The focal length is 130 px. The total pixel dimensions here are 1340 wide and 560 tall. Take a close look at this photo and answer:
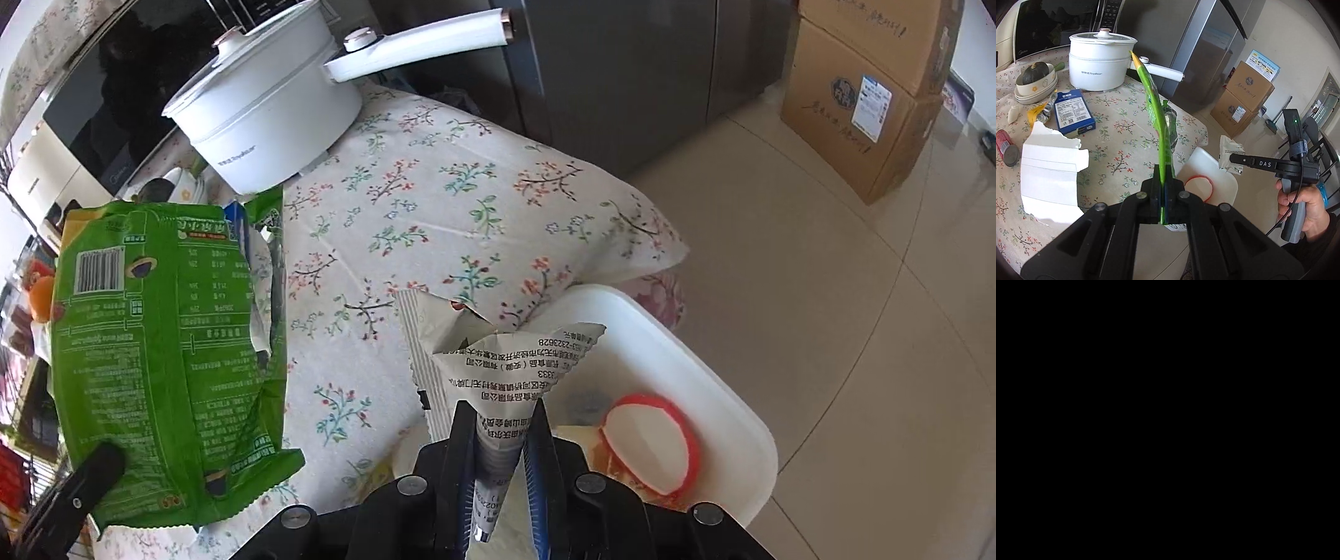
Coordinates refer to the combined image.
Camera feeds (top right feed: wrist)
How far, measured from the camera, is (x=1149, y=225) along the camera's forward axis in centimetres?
43.3

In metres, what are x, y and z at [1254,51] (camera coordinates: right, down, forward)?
(0.732, -0.669, 0.703)

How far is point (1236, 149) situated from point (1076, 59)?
0.47m

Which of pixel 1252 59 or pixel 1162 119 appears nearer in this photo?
pixel 1162 119

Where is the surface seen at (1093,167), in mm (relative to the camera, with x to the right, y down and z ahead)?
(-132, 62, 223)

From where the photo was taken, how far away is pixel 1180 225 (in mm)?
343

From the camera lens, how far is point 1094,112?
1.049 feet

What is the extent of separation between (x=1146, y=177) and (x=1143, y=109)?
8.72 inches

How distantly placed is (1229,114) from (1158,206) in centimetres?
114.5

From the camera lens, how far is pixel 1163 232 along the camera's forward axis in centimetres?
43.0

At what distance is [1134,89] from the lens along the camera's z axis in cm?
46.3

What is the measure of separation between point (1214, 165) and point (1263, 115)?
249.9 cm

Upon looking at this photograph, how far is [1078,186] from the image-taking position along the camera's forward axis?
18.8 cm

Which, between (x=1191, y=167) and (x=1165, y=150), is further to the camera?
(x=1191, y=167)

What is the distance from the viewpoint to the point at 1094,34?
1.075 feet

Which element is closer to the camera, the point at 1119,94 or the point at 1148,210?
the point at 1148,210

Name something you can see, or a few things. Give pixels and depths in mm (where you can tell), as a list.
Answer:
- blue carton (1073, 112): 260 mm
- torn white box (1050, 172)
- floral tablecloth (1124, 133): 308 mm
- green snack bag (1159, 120): 112 mm
- microwave (1050, 27)
- red can (1006, 146)

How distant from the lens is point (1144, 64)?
0.40m
